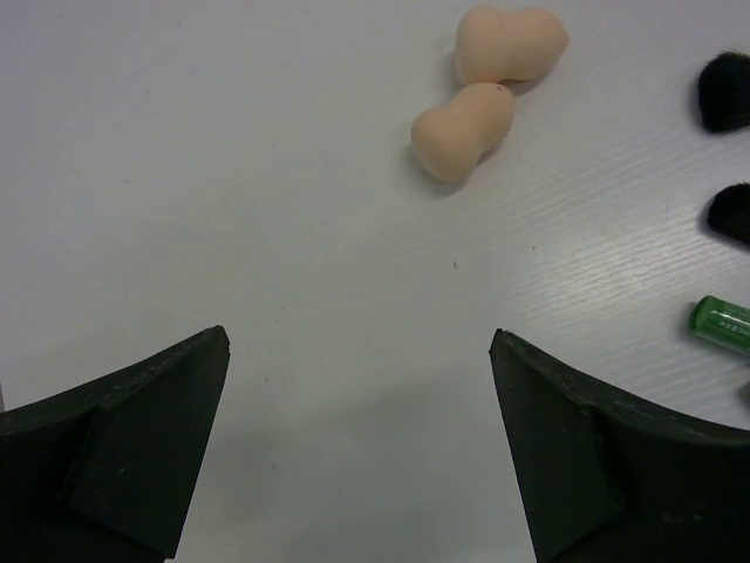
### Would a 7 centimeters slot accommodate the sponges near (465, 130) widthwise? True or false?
true

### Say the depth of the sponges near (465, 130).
It's roughly 22 centimeters from the lens.

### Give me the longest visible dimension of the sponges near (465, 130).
Looks like 6 centimeters.

